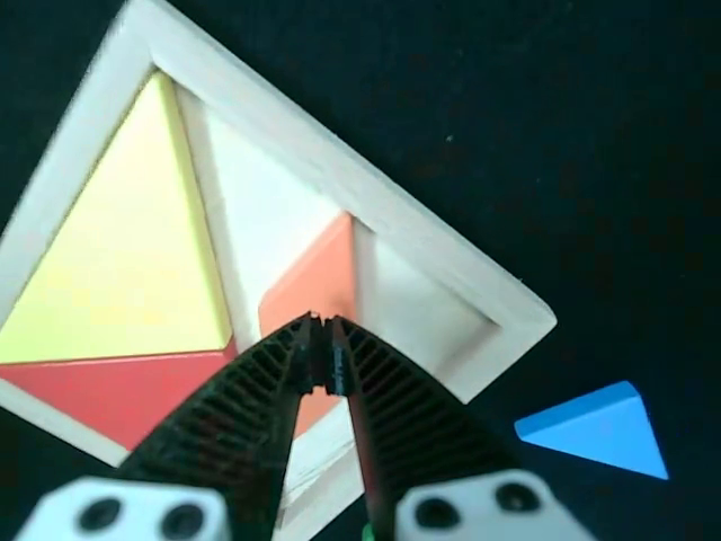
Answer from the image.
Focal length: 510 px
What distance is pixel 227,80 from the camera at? 0.112 m
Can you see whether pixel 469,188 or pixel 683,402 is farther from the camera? pixel 683,402
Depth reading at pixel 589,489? 0.164 m
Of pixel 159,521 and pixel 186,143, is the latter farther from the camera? yes
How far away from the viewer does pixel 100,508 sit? 0.073 m
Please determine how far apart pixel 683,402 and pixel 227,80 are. 0.152 m
